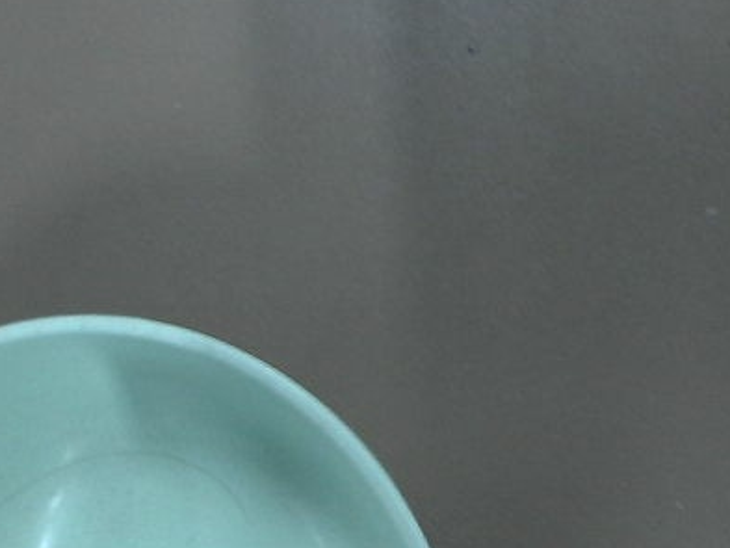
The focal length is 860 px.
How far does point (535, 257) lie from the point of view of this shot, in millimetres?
235 millimetres
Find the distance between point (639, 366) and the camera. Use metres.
0.231 metres
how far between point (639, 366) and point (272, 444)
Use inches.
3.9 inches
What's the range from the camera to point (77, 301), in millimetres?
248 millimetres
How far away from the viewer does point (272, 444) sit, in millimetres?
214 millimetres
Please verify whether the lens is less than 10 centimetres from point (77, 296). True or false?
false
